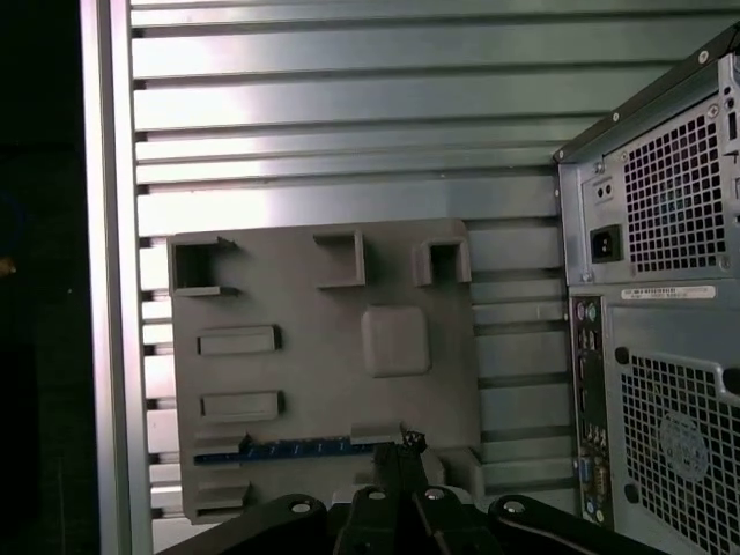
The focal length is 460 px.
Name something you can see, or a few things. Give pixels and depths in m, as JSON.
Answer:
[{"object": "pale label strip", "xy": [670, 293], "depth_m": 0.227}, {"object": "grey moulded fixture", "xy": [405, 266], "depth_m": 0.335}]

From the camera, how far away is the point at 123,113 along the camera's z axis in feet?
1.11

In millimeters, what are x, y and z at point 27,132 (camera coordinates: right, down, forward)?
(-856, -380, 1136)

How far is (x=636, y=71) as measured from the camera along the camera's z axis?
354 mm

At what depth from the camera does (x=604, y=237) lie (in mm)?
308

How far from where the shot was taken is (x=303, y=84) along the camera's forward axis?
1.129 ft

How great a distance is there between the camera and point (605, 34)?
35.3 centimetres

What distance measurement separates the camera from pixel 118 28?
341 millimetres

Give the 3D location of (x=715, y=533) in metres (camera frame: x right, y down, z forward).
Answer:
(0.160, 0.115, 0.209)

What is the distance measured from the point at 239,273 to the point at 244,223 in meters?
0.04

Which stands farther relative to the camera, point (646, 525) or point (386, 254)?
point (386, 254)

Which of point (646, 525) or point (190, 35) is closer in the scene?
point (646, 525)

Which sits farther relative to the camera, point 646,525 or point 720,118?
point 646,525

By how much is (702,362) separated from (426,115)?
0.24 m

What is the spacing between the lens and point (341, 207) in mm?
341

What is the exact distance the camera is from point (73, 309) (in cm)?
112.1

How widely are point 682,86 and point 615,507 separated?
0.24m

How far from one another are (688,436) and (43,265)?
4.350 feet
